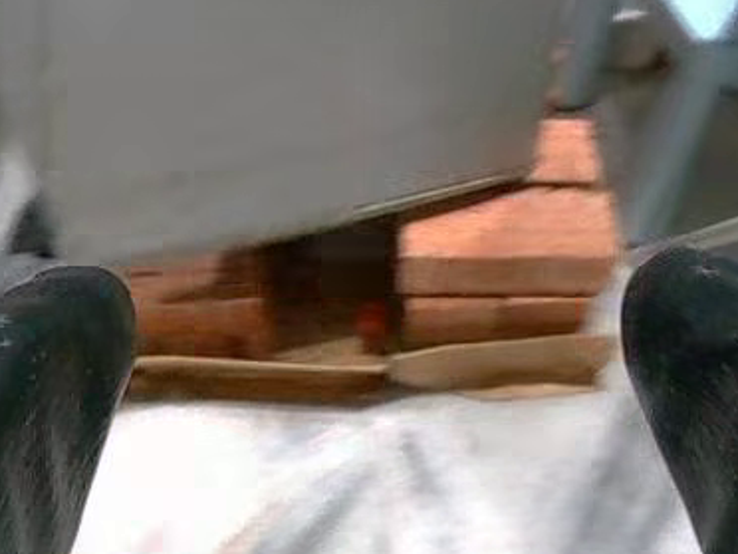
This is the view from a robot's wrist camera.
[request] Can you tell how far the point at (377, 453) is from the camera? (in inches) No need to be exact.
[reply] 34
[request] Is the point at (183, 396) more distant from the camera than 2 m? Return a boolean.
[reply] false
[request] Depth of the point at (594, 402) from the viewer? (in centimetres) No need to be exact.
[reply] 91
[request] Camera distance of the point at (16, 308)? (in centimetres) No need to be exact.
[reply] 8
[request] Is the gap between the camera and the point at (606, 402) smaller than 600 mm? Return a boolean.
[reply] false
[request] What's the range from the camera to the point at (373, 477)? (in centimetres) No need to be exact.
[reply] 86
